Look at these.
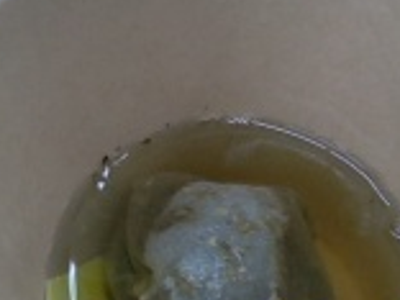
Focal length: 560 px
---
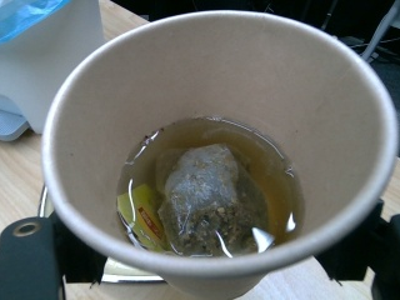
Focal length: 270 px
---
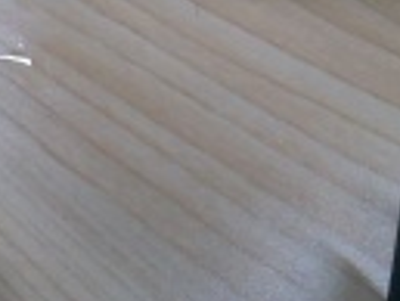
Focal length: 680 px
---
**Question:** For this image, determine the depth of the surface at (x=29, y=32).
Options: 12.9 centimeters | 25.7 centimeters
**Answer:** 12.9 centimeters

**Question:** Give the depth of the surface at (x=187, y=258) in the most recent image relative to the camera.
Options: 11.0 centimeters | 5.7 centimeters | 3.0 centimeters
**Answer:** 11.0 centimeters

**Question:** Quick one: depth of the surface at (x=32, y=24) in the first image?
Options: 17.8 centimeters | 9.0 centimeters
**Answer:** 9.0 centimeters

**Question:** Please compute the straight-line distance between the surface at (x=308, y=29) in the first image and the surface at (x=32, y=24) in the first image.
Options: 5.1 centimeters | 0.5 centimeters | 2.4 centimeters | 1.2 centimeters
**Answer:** 5.1 centimeters

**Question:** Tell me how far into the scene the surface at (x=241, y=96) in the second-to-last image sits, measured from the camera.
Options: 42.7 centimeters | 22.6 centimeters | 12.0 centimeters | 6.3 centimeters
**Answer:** 12.0 centimeters

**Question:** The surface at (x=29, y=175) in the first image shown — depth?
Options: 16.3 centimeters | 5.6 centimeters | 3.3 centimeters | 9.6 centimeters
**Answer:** 9.6 centimeters

